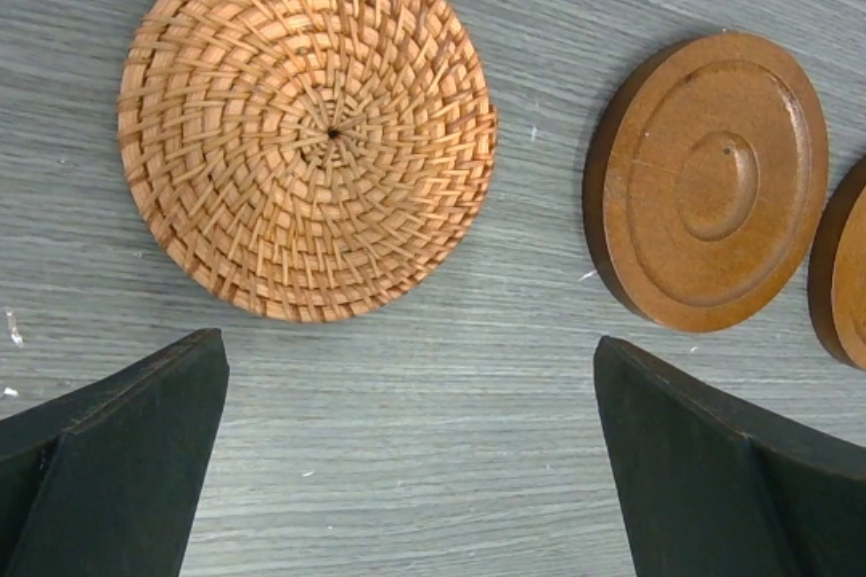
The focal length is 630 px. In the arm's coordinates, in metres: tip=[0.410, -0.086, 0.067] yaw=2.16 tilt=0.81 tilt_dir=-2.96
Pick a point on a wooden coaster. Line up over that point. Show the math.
Wooden coaster: pixel (704, 182)
Spot straight below the gripper: (354, 309)
Error right in the image ≈ 0.134 m
Error up in the image ≈ 0.039 m
Image right, in the arm's axes = (cos(yaw), sin(yaw)) = (cos(2.16), sin(2.16)) = (-0.556, 0.831)
Image up, in the arm's axes = (-sin(yaw), cos(yaw)) = (-0.831, -0.556)
Move = error right * image right + error up * image up = 0.134 * (-0.556, 0.831) + 0.039 * (-0.831, -0.556) = (-0.107, 0.090) m
New position = tip + move = (0.410, -0.086) + (-0.107, 0.090) = (0.303, 0.004) m
Length of the move = sqrt((-0.107)^2 + 0.090^2) = 0.140 m
Already lined up (within 0.02 m)? 0.140 >= 0.02, so no
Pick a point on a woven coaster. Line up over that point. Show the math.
Woven coaster: pixel (309, 118)
Spot straight below the gripper: (354, 309)
Error right in the image ≈ -0.014 m
Error up in the image ≈ 0.055 m
Image right, in the arm's axes = (cos(yaw), sin(yaw)) = (cos(2.16), sin(2.16)) = (-0.556, 0.831)
Image up, in the arm's axes = (-sin(yaw), cos(yaw)) = (-0.831, -0.556)
Move = error right * image right + error up * image up = -0.014 * (-0.556, 0.831) + 0.055 * (-0.831, -0.556) = (-0.038, -0.042) m
New position = tip + move = (0.410, -0.086) + (-0.038, -0.042) = (0.372, -0.128) m
Length of the move = sqrt((-0.038)^2 + (-0.042)^2) = 0.057 m
Already lined up (within 0.02 m)? 0.057 >= 0.02, so no
